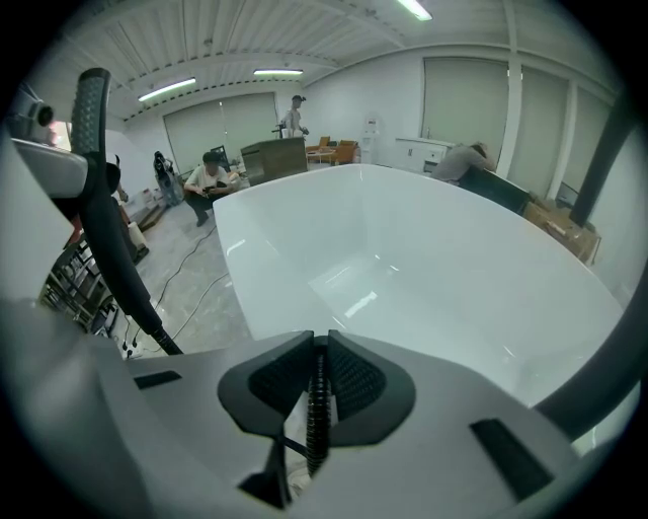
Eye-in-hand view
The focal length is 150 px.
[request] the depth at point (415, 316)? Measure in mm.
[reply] 573 mm
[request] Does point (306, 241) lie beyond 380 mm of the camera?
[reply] yes
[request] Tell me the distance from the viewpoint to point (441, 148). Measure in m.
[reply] 1.785 m
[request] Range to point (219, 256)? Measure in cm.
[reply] 115.2 cm
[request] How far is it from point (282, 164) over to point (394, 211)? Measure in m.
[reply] 1.164 m
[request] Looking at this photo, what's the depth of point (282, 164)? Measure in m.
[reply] 1.298 m
